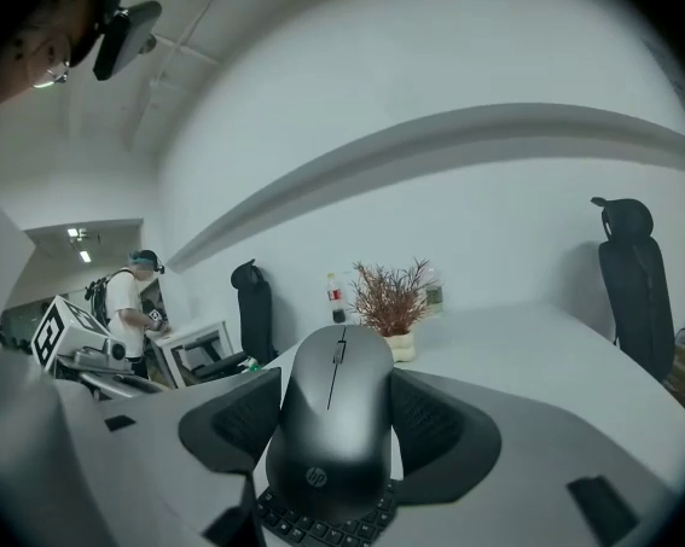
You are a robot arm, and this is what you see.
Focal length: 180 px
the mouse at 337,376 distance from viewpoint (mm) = 87
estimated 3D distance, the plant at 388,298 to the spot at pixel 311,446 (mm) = 377
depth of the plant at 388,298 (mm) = 419
